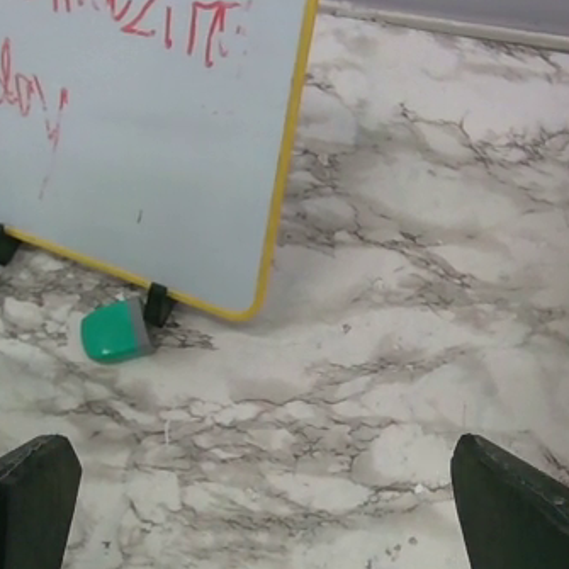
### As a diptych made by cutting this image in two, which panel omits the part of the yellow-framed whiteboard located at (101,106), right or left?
right

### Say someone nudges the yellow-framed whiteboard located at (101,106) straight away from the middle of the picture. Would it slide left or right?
left

